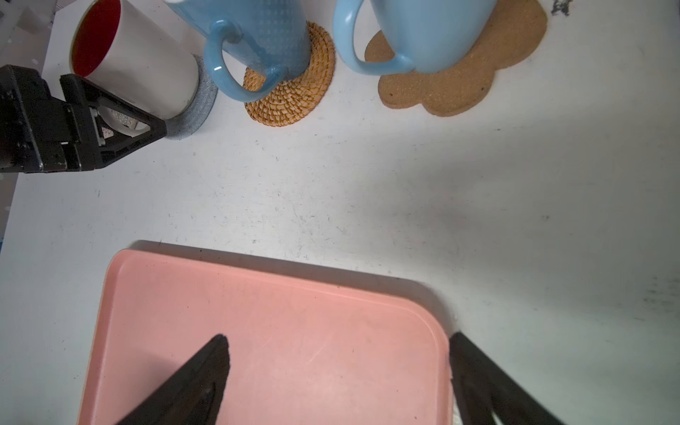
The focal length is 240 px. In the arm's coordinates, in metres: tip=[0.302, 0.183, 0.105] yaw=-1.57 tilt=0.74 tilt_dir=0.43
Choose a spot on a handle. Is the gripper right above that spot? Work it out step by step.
Handle: pixel (225, 31)
Going straight down, the gripper lands at: (382, 306)
Gap right in the image ≈ -0.083 m
Gap up in the image ≈ 0.169 m
Image right, in the arm's axes = (cos(yaw), sin(yaw)) = (cos(-1.57), sin(-1.57)) = (0.001, -1.000)
Image up, in the arm's axes = (-sin(yaw), cos(yaw)) = (1.000, 0.001)
Move = gap right × image right + gap up × image up = -0.083 × (0.001, -1.000) + 0.169 × (1.000, 0.001) = (0.169, 0.083) m
New position = tip + move = (0.302, 0.183) + (0.169, 0.083) = (0.471, 0.266) m
Distance to move = √(0.169² + 0.083²) = 0.188 m
Lined up (within 0.02 m)? 0.188 ≥ 0.02, so no
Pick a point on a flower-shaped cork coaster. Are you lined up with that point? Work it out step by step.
Flower-shaped cork coaster: pixel (449, 90)
Going straight down, the gripper lands at: (382, 306)
Gap right in the image ≈ 0.057 m
Gap up in the image ≈ 0.151 m
Image right, in the arm's axes = (cos(yaw), sin(yaw)) = (cos(-1.57), sin(-1.57)) = (0.001, -1.000)
Image up, in the arm's axes = (-sin(yaw), cos(yaw)) = (1.000, 0.001)
Move = gap right × image right + gap up × image up = 0.057 × (0.001, -1.000) + 0.151 × (1.000, 0.001) = (0.151, -0.057) m
New position = tip + move = (0.302, 0.183) + (0.151, -0.057) = (0.453, 0.126) m
Distance to move = √(0.151² + (-0.057)²) = 0.161 m
Lined up (within 0.02 m)? 0.161 ≥ 0.02, so no
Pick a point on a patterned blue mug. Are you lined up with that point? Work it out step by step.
Patterned blue mug: pixel (258, 30)
Going straight down, the gripper lands at: (382, 306)
Gap right in the image ≈ -0.072 m
Gap up in the image ≈ 0.184 m
Image right, in the arm's axes = (cos(yaw), sin(yaw)) = (cos(-1.57), sin(-1.57)) = (0.001, -1.000)
Image up, in the arm's axes = (-sin(yaw), cos(yaw)) = (1.000, 0.001)
Move = gap right × image right + gap up × image up = -0.072 × (0.001, -1.000) + 0.184 × (1.000, 0.001) = (0.184, 0.072) m
New position = tip + move = (0.302, 0.183) + (0.184, 0.072) = (0.486, 0.255) m
Distance to move = √(0.184² + 0.072²) = 0.198 m
Lined up (within 0.02 m)? 0.198 ≥ 0.02, so no
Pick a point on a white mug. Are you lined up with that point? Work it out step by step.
White mug: pixel (126, 55)
Going straight down, the gripper lands at: (382, 306)
Gap right in the image ≈ -0.216 m
Gap up in the image ≈ 0.202 m
Image right, in the arm's axes = (cos(yaw), sin(yaw)) = (cos(-1.57), sin(-1.57)) = (0.001, -1.000)
Image up, in the arm's axes = (-sin(yaw), cos(yaw)) = (1.000, 0.001)
Move = gap right × image right + gap up × image up = -0.216 × (0.001, -1.000) + 0.202 × (1.000, 0.001) = (0.202, 0.216) m
New position = tip + move = (0.302, 0.183) + (0.202, 0.216) = (0.504, 0.399) m
Distance to move = √(0.202² + 0.216²) = 0.296 m
Lined up (within 0.02 m)? 0.296 ≥ 0.02, so no
